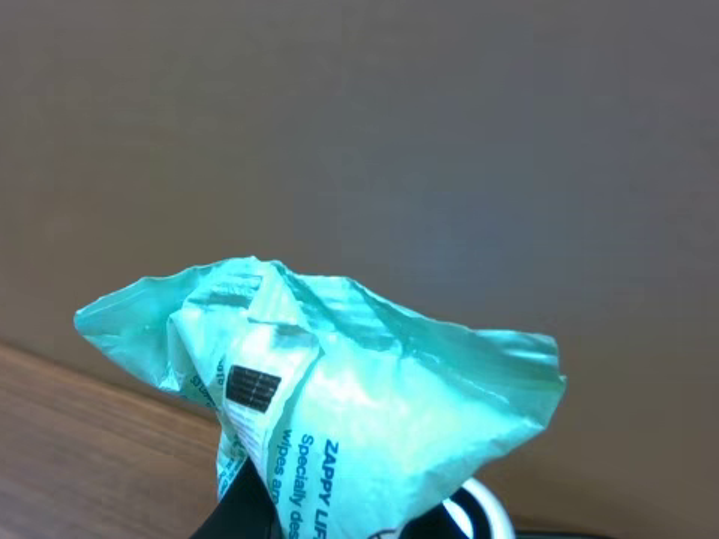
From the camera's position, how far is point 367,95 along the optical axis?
0.198 metres

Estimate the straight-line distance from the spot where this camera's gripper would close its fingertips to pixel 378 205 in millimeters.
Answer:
136

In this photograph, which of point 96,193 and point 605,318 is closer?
point 605,318

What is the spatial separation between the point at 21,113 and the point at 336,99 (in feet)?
0.601

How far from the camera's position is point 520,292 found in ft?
0.694

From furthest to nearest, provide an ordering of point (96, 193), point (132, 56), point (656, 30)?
1. point (96, 193)
2. point (132, 56)
3. point (656, 30)

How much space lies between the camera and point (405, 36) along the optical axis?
0.185 meters

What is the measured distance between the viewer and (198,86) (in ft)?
0.716

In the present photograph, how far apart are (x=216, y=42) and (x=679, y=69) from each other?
0.177 m

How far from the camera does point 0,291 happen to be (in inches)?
12.58

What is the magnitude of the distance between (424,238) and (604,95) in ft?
0.281

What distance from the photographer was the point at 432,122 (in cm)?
19.5

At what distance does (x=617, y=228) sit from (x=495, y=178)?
0.050m

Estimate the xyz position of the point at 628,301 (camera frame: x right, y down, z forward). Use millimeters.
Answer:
(108, 13, 199)

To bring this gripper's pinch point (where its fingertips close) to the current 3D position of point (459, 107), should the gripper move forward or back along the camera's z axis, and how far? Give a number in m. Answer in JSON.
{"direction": "forward", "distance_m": 0.095}

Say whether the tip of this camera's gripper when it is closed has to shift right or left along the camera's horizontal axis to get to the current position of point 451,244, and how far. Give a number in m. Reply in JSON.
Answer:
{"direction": "right", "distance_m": 0.044}

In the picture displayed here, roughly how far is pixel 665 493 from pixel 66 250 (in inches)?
13.48

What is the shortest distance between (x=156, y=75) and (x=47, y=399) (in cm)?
20.6

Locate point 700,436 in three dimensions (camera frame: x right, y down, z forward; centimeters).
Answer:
(14.5, 7.1, 21.2)

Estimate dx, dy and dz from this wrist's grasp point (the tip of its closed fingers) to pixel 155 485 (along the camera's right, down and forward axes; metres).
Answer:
(-0.102, 0.078, 0.152)

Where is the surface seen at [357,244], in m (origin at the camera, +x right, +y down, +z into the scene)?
(-0.001, -0.011, 0.226)

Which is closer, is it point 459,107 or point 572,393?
point 459,107

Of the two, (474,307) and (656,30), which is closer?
(656,30)

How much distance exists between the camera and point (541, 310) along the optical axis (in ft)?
0.695

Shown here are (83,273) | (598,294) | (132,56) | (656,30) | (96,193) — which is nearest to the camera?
(656,30)

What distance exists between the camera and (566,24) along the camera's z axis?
169mm

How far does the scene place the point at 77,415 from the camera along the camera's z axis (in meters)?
0.280
